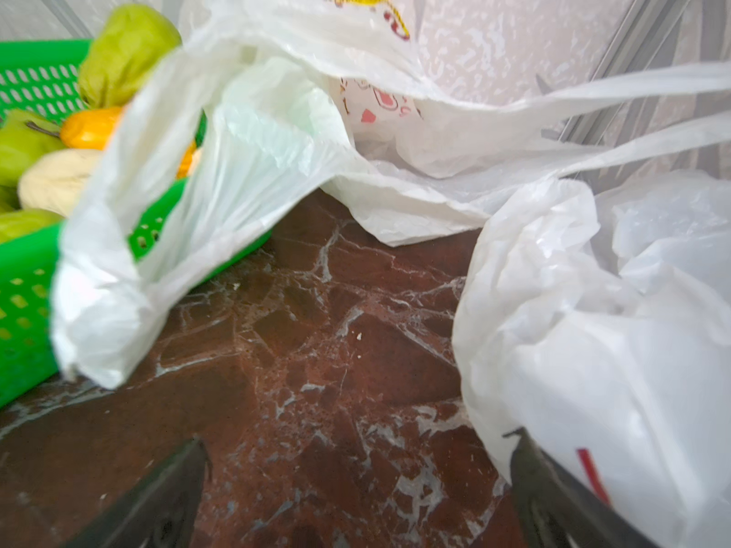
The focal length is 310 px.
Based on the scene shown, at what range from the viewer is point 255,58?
171 millimetres

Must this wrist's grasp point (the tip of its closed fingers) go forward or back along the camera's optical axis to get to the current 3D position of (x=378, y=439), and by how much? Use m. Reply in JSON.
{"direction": "forward", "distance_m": 0.083}

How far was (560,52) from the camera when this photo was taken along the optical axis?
1.268ft

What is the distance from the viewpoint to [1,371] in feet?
0.440

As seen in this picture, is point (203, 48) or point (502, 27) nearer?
point (203, 48)

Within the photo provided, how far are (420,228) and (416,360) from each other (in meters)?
0.098

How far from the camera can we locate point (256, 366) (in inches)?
7.69

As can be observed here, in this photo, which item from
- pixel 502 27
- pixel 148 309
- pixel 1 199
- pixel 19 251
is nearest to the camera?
pixel 148 309

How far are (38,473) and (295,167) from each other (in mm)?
183

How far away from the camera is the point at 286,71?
0.176m

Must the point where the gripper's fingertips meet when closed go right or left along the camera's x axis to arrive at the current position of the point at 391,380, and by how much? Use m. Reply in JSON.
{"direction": "right", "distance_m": 0.019}

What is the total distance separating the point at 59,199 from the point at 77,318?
6.11 inches

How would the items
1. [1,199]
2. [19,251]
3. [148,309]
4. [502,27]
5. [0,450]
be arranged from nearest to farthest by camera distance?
1. [148,309]
2. [19,251]
3. [0,450]
4. [1,199]
5. [502,27]

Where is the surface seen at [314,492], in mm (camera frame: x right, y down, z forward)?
(-27, 104, 155)

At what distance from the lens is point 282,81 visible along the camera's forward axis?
0.572 ft

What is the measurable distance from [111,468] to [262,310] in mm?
113

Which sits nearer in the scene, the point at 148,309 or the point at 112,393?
the point at 148,309

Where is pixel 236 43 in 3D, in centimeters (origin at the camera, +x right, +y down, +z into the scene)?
(-6.8, -11.4, 16.1)

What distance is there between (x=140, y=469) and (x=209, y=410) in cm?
3.8

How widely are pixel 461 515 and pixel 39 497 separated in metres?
0.201

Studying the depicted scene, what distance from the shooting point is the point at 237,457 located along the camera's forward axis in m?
0.160

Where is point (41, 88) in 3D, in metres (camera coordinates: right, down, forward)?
(-0.281, -0.150, 0.257)

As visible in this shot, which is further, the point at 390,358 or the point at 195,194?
the point at 390,358

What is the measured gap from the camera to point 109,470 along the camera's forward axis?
146 millimetres

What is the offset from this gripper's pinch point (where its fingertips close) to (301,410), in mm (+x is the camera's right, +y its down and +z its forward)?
(-36, 25, 86)

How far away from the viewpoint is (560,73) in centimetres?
40.1

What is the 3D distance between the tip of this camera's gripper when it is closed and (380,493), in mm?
86
